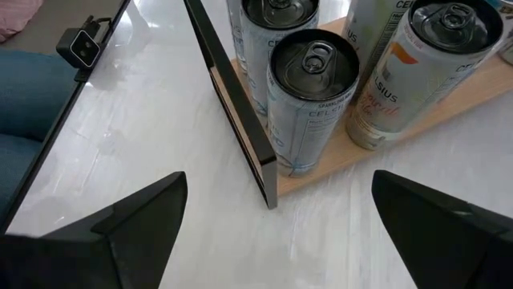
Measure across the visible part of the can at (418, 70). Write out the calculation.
Actual size: about 5.7 cm
Opposite edges: (388, 45), (447, 93)
Apparent size = sqrt((447 - 388)^2 + (93 - 45)^2) = 76 px
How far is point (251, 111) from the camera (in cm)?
17.2
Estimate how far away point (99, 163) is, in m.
0.36
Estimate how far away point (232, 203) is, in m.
0.33
